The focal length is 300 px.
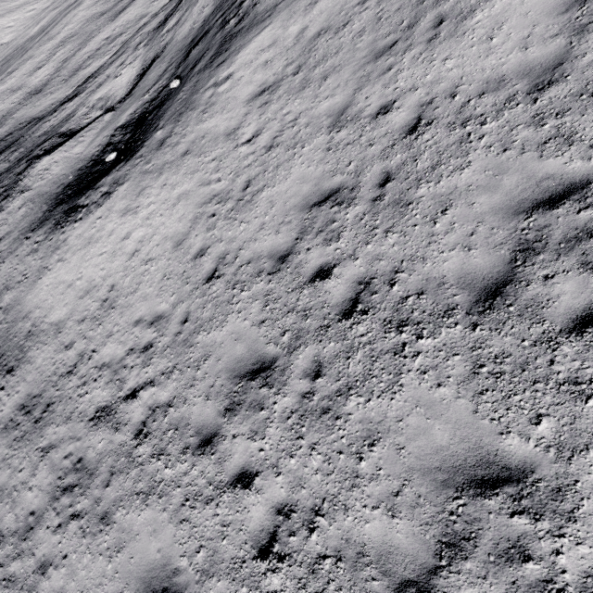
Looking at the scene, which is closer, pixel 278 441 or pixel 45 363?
pixel 278 441

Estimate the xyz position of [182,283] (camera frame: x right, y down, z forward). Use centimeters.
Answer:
(-327, -38, 846)

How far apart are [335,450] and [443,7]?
32.2 ft

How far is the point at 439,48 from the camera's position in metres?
6.55

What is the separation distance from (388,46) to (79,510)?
13.6m

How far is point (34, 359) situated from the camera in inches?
422

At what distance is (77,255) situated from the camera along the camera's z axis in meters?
11.9

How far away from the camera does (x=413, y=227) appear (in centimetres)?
548

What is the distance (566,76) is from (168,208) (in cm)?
1031

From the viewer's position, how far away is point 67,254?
12359 millimetres

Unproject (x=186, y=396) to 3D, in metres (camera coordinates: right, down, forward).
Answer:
(-2.52, 2.29, 6.80)

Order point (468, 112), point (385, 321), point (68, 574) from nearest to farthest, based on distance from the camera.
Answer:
point (385, 321), point (468, 112), point (68, 574)

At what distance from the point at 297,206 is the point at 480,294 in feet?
14.5

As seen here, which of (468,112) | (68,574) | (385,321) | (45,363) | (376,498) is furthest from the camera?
(45,363)

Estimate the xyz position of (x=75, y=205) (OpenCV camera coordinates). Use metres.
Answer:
(-10.43, -4.31, 13.99)

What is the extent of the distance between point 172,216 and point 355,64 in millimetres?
6963

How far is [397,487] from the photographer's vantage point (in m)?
4.20

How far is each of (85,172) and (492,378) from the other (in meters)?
20.8

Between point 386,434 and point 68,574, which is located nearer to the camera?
point 386,434

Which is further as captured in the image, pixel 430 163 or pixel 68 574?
pixel 68 574

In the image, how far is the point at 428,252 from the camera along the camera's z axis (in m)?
5.17

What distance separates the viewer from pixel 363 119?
7070 mm

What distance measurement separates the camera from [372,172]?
639 cm
